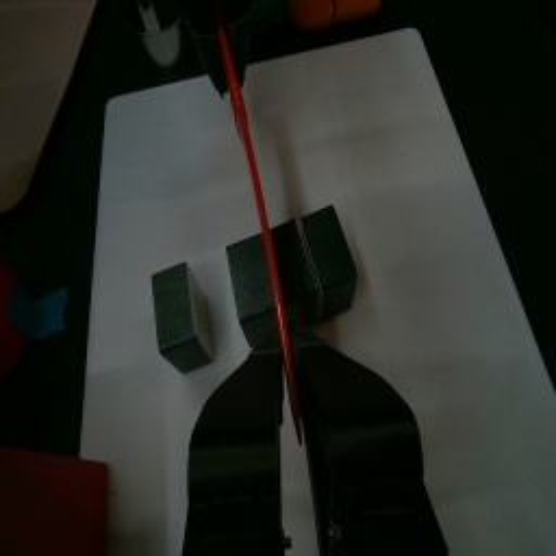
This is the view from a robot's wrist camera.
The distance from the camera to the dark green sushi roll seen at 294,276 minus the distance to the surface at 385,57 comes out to -7.8 cm.
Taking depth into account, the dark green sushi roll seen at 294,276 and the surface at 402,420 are 8.7 cm apart.
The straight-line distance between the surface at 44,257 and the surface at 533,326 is 28.3 cm.
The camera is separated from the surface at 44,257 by 21.0 cm.
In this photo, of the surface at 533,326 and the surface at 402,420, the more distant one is the surface at 533,326.
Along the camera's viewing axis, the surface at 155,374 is 18.1 cm out.
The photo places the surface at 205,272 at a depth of 19.6 cm.
